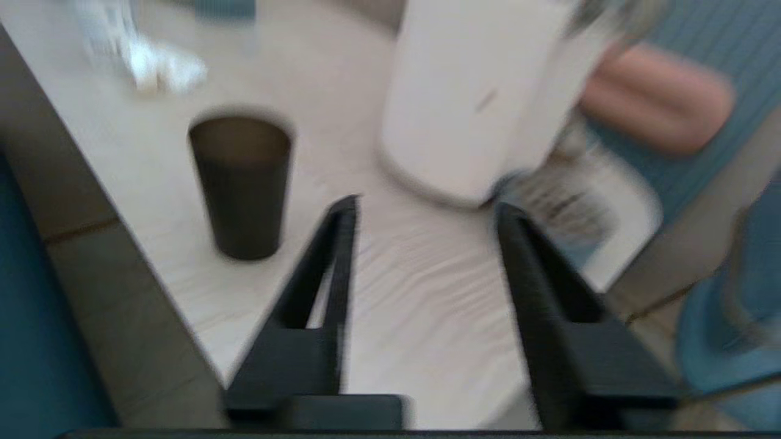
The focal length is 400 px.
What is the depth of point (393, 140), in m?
0.505
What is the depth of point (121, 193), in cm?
41.0
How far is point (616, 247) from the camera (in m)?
0.465
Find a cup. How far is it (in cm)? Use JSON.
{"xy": [241, 185], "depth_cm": 30.9}
